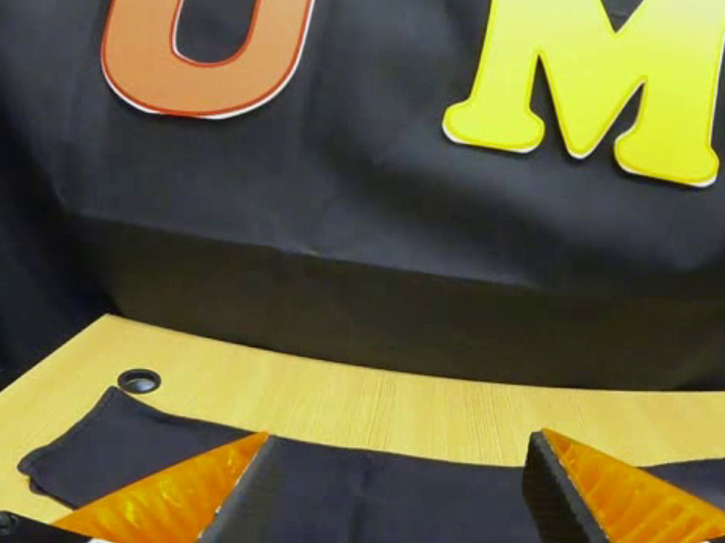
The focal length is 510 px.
Judging by depth only, is the jeans at 425,515 nearer to the viewer than pixel 293,208?
(1) Yes
(2) No
1
I want to know how far pixel 221,7 is from the camera.
(1) 221.3 centimetres
(2) 49.1 centimetres
(3) 104.2 centimetres
(4) 470.1 centimetres
2
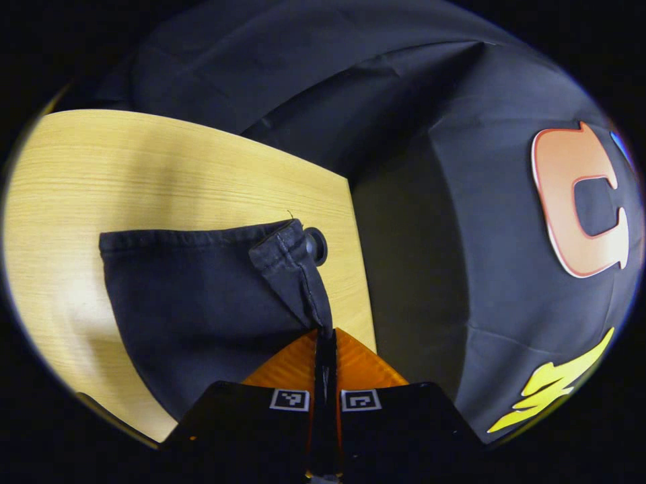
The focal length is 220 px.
Judging by depth only, is the light wooden table at 172,175 nearer to the viewer than pixel 369,240?
(1) No
(2) Yes
2
I want to know how far pixel 215,315 is from the camera.
(1) 9.4 centimetres
(2) 6.1 centimetres
(3) 22.3 centimetres
(4) 14.4 centimetres
4
